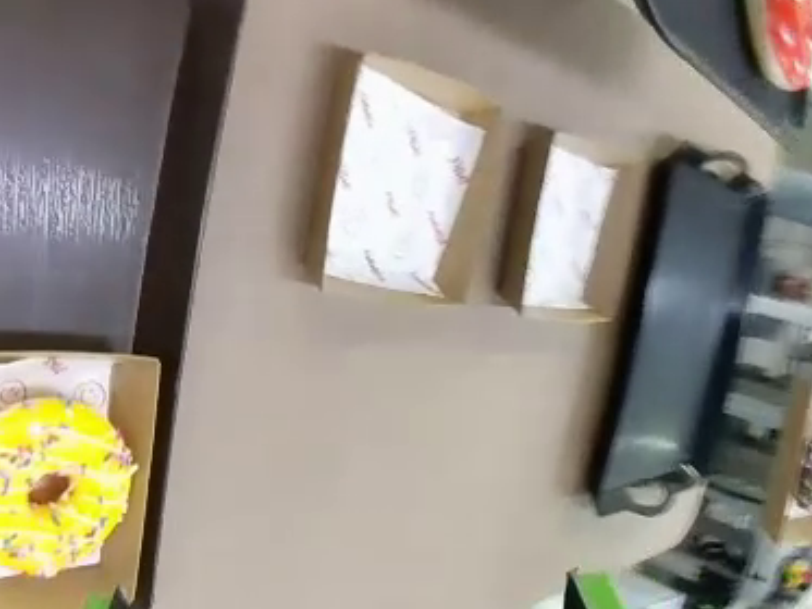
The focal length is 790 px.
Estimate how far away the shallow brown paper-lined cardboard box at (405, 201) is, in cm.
51.5
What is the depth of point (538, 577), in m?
0.77
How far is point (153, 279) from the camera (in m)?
0.40
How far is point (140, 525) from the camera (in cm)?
40.3
